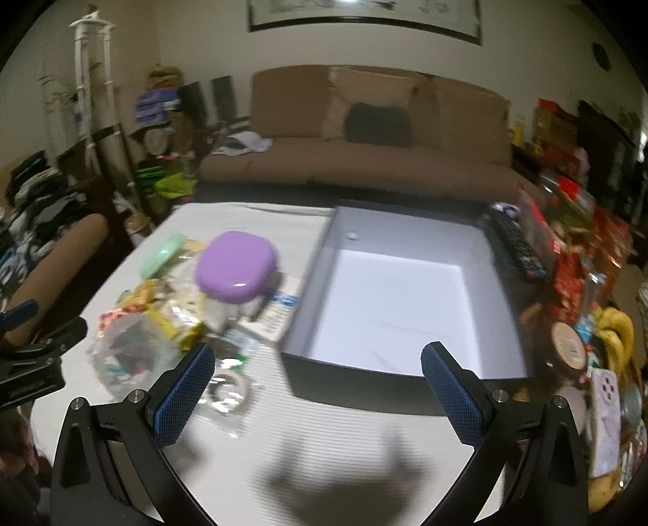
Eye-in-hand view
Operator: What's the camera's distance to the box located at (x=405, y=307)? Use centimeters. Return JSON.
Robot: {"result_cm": 38.5}
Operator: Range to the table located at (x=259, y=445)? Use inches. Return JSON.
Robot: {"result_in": 9.2}
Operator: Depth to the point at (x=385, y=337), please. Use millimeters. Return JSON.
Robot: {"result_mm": 345}
